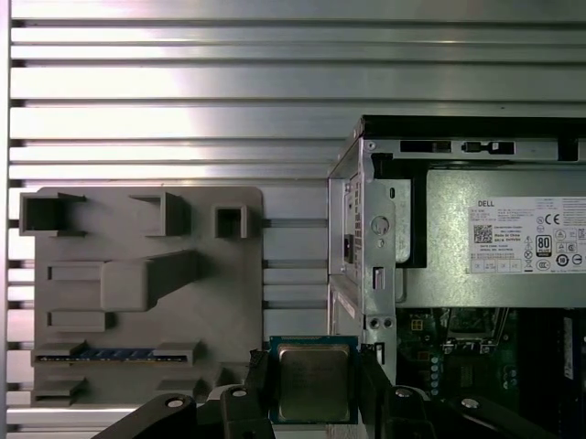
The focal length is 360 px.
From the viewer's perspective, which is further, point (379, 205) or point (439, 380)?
point (439, 380)

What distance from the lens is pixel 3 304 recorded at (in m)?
0.35

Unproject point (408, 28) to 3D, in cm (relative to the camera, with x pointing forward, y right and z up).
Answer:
(36.0, 11.6, 19.6)

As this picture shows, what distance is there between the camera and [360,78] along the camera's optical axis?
0.36 m

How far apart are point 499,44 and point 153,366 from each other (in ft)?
1.53

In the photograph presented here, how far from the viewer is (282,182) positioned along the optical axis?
0.35 meters

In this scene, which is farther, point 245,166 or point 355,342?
point 245,166

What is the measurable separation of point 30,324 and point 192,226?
18.7 cm

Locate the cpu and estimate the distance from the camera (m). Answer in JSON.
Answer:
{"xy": [313, 383], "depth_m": 0.147}

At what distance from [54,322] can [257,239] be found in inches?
8.08

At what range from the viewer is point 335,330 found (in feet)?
0.97

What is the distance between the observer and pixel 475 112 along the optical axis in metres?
0.36

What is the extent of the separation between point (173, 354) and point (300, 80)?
28.6 cm

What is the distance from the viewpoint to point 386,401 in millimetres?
105

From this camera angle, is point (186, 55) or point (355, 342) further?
point (186, 55)

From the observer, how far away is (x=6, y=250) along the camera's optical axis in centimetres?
35.3

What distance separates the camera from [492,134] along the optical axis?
18.7cm

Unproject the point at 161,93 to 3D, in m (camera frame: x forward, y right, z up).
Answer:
(0.356, -0.130, 0.129)
